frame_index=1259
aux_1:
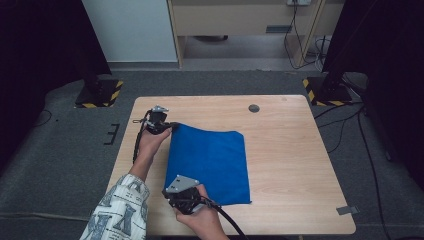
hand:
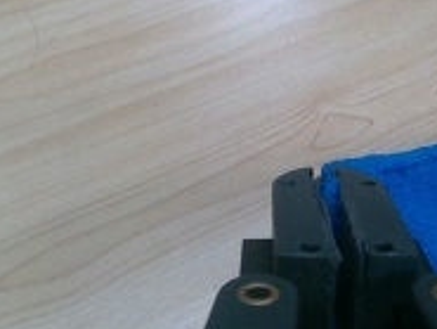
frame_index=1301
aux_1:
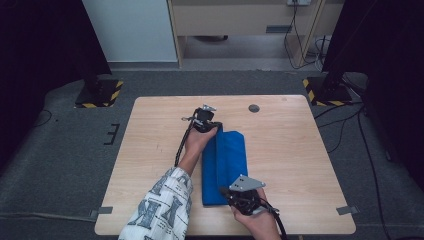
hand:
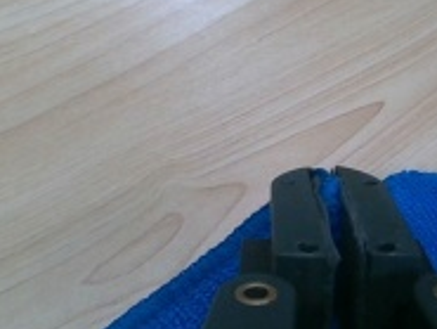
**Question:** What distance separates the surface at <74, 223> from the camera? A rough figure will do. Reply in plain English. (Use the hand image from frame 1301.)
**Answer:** About 17 centimetres.

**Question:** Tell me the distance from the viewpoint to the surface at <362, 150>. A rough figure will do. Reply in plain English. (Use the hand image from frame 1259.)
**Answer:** Estimated at 21 centimetres.

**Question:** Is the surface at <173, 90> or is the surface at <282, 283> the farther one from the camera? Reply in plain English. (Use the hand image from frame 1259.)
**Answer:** The surface at <173, 90> sits farther back.

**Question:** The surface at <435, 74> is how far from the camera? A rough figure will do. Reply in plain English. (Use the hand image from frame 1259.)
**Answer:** That's 23 centimetres.

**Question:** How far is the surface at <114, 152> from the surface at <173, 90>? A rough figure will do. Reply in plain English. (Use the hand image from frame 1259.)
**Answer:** 4 centimetres

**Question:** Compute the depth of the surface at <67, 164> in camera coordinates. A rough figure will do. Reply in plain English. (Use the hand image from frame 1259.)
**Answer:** 19 centimetres, roughly.

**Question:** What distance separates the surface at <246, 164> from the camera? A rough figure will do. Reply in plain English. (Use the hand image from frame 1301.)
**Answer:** 19 centimetres from the camera.

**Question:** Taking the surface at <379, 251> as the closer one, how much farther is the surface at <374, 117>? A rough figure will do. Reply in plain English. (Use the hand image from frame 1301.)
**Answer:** The surface at <374, 117> is 13 centimetres farther back.

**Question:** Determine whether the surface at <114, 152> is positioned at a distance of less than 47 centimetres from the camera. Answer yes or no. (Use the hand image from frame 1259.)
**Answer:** yes

